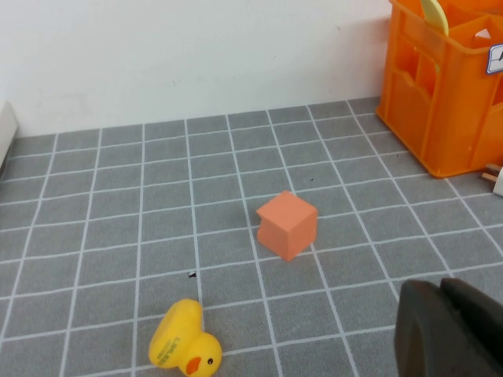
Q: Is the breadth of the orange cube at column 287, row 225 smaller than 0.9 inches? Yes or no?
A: no
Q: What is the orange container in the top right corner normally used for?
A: Holding or storing things
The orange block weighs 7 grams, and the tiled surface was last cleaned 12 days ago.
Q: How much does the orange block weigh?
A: The orange block weighs 7 grams.
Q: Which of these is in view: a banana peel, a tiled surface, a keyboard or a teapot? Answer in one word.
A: Tiles
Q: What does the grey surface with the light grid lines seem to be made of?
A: It seems to be made of tiles with pale grout between them.
